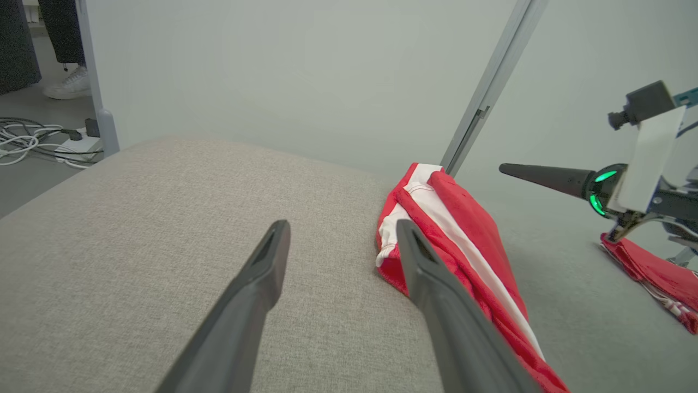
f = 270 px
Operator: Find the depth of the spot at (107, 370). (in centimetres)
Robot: 15.8cm
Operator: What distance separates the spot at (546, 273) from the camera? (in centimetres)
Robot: 34.8cm
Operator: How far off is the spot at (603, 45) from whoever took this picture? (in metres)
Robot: 0.619m
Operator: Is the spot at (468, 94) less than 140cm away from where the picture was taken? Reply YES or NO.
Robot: YES
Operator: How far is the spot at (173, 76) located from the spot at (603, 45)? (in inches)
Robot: 42.4in
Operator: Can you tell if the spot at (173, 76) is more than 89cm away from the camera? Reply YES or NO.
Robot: NO
